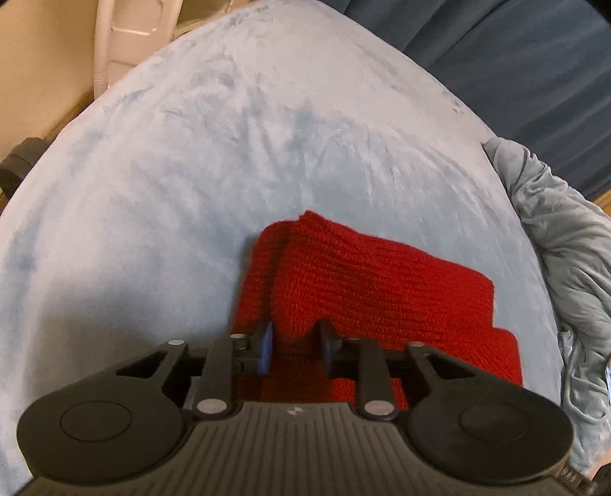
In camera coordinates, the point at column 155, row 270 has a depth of 6.7 in.
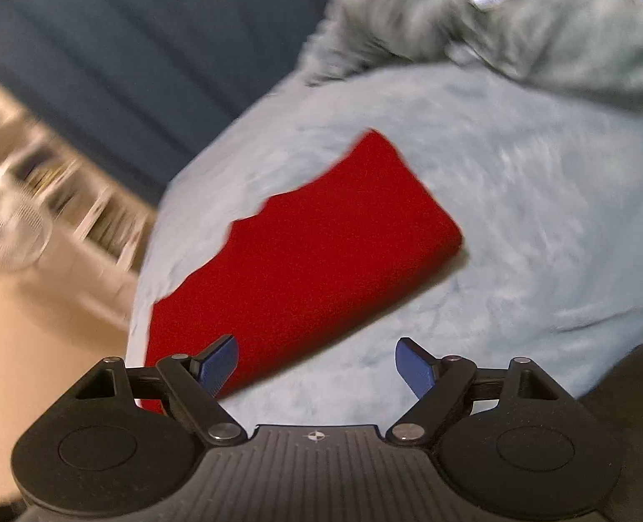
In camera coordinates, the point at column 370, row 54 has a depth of 27.0 in.
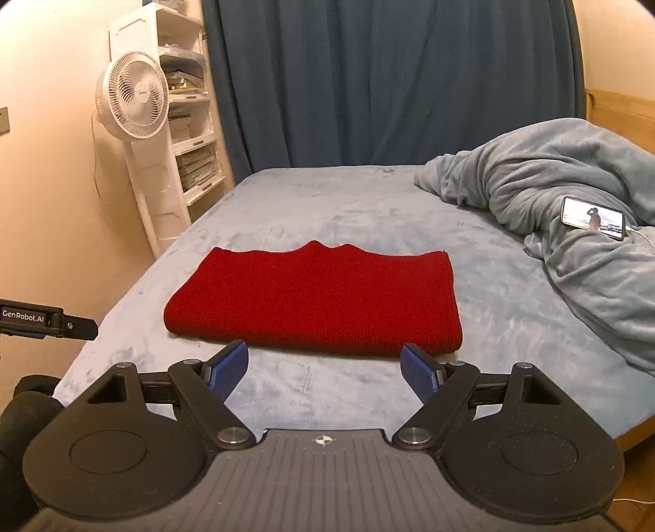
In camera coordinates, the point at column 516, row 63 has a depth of 42.0 in.
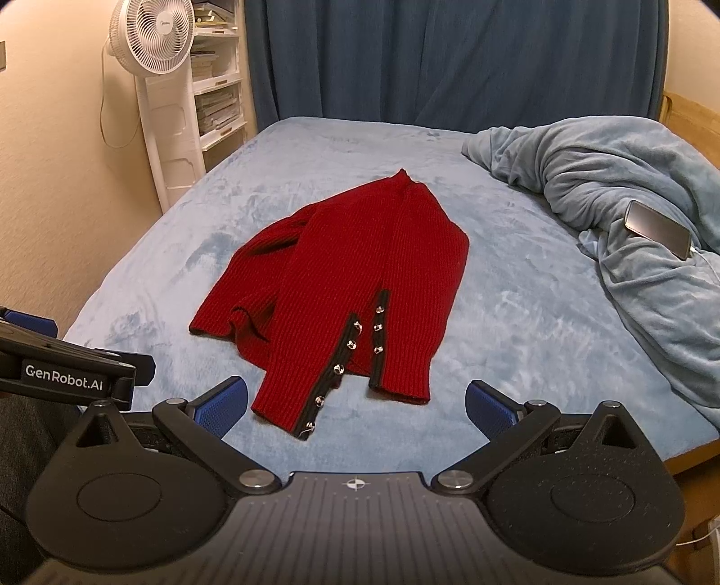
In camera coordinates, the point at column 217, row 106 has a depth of 46.4 in.
